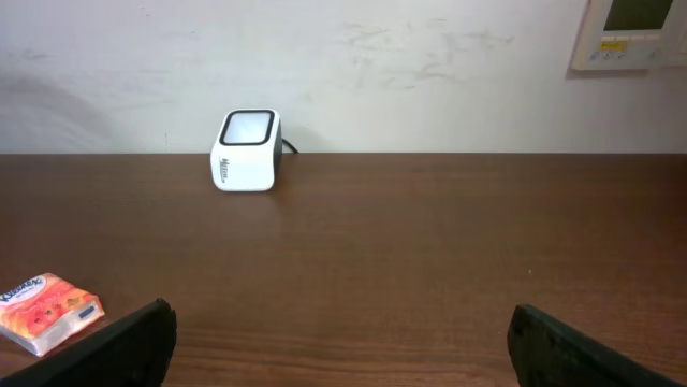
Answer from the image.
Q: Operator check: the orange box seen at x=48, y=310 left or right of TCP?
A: left
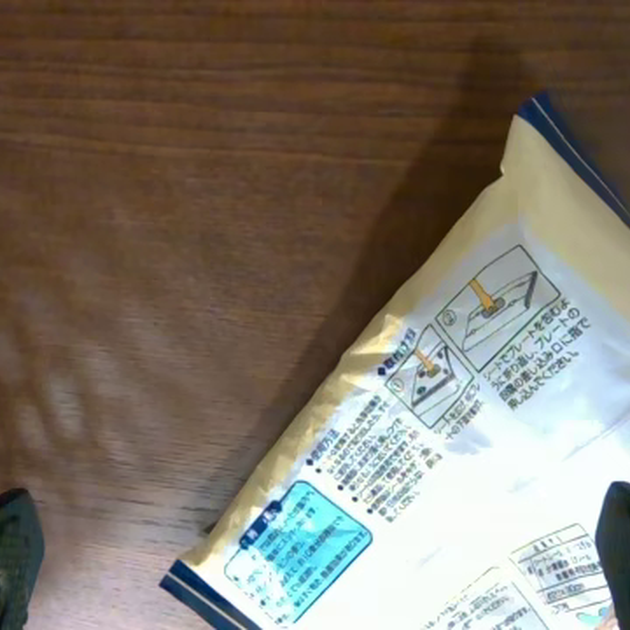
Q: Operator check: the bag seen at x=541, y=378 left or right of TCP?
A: right
